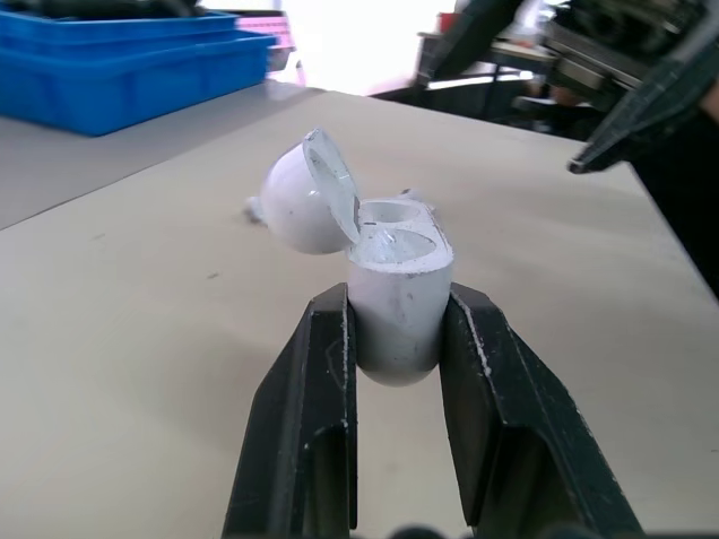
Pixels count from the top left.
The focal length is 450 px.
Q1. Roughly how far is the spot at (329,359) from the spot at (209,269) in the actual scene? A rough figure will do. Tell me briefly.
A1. 175 mm or so.

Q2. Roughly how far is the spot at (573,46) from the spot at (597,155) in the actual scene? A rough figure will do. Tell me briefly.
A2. 74 mm or so.

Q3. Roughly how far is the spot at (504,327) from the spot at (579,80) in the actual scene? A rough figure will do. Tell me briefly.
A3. 157 mm or so.

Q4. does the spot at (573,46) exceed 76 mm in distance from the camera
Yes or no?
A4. Yes.

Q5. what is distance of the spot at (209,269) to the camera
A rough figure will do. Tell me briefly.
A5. Roughly 227 mm.

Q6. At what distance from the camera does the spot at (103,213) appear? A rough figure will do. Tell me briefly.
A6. Roughly 264 mm.

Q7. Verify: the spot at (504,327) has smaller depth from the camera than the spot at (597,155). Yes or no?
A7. Yes.

